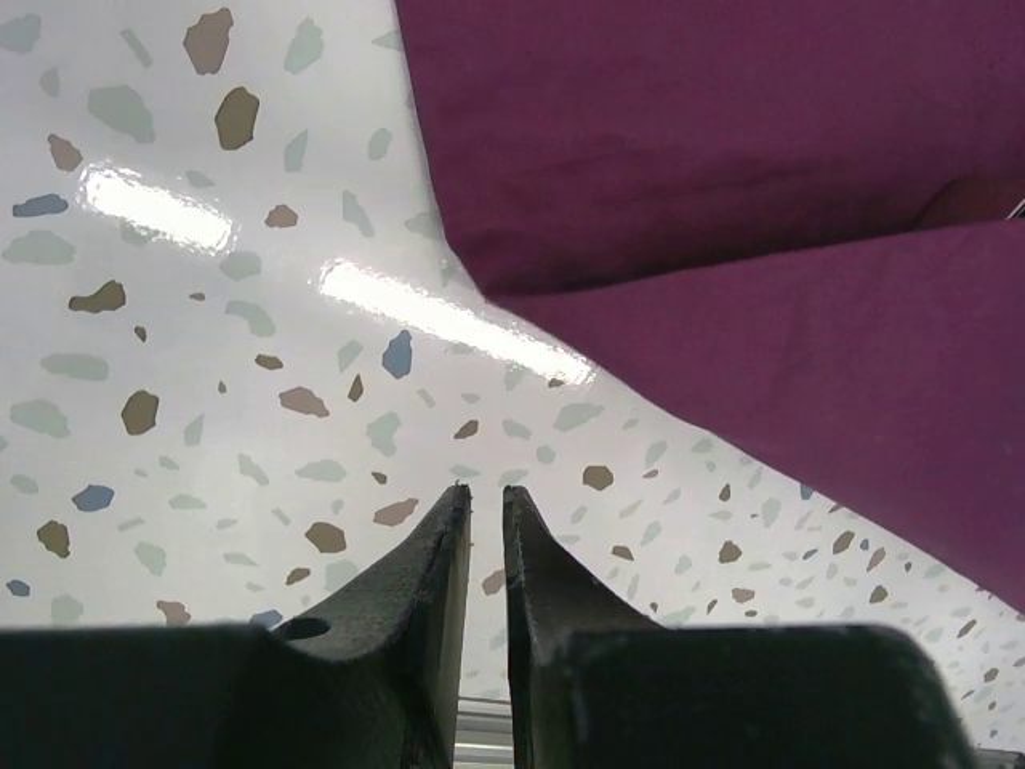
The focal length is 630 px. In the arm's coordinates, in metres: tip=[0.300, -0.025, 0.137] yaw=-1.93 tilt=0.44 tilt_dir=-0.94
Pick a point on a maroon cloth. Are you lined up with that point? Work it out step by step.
Maroon cloth: pixel (617, 143)
Going straight down, the gripper lands at: (423, 312)
Gap right in the picture ≈ 0.080 m
Gap up in the picture ≈ 0.064 m
Picture right, in the arm's axes = (cos(yaw), sin(yaw)) = (cos(-1.93), sin(-1.93)) = (-0.352, -0.936)
Picture up, in the arm's axes = (-sin(yaw), cos(yaw)) = (0.936, -0.352)
Move = gap right · picture right + gap up · picture up = 0.080 · (-0.352, -0.936) + 0.064 · (0.936, -0.352) = (0.032, -0.097) m
Target = tip + move = (0.300, -0.025) + (0.032, -0.097) = (0.332, -0.122) m
Distance to move = √(0.032² + (-0.097)²) = 0.102 m
Lined up (within 0.02 m)? 0.102 ≥ 0.02, so no
